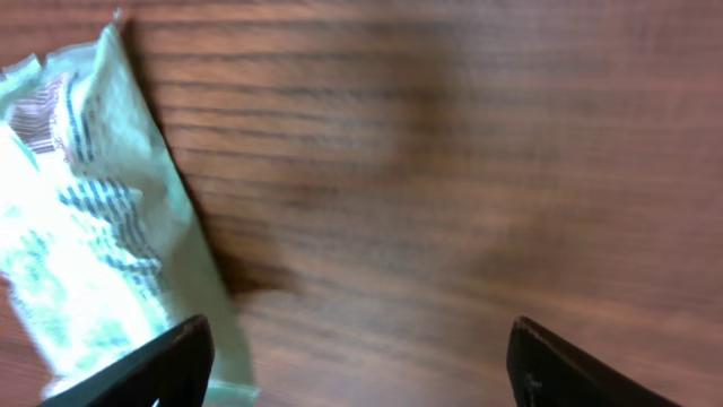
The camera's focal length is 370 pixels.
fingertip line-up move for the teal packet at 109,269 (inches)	left 3.0 and up 0.2
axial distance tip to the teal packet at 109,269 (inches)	0.8
